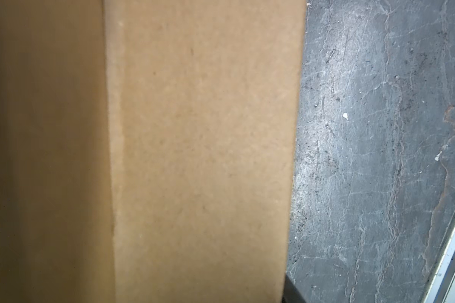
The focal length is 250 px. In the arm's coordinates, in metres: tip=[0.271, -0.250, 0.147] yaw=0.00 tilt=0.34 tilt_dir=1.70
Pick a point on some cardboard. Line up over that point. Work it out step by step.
Cardboard: pixel (141, 287)
Going straight down, the gripper lands at: (206, 174)
Error right in the picture ~ -0.013 m
Error up in the picture ~ 0.020 m, after correcting for the viewing angle (in raw pixels, the point is below the landing spot)
Picture right, in the arm's axes = (cos(yaw), sin(yaw)) = (cos(0.00), sin(0.00)) = (1.000, 0.000)
Picture up, in the arm's axes = (-sin(yaw), cos(yaw)) = (0.000, 1.000)
Move = error right * picture right + error up * picture up = -0.013 * (1.000, 0.000) + 0.020 * (0.000, 1.000) = (-0.013, 0.020) m
New position = tip + move = (0.271, -0.250) + (-0.013, 0.020) = (0.258, -0.230) m
Distance to move = sqrt((-0.013)**2 + 0.020**2) = 0.024 m
Already lined up (within 0.02 m)? 0.024 >= 0.02, so no
